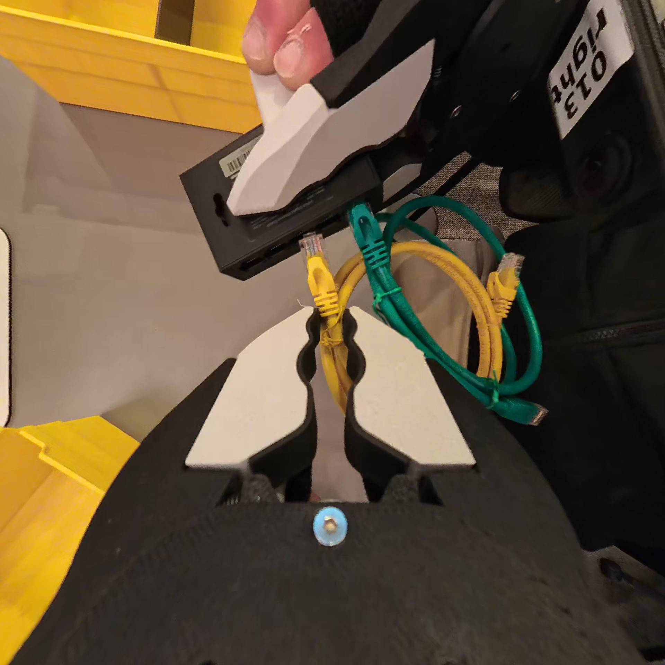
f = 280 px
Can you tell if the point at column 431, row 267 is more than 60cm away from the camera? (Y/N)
N

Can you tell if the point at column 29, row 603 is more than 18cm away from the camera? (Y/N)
Y

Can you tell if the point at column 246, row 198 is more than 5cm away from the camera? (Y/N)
Y

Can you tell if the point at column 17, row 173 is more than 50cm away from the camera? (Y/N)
N

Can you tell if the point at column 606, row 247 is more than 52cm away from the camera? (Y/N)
N

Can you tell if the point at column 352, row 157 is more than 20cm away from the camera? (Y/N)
N

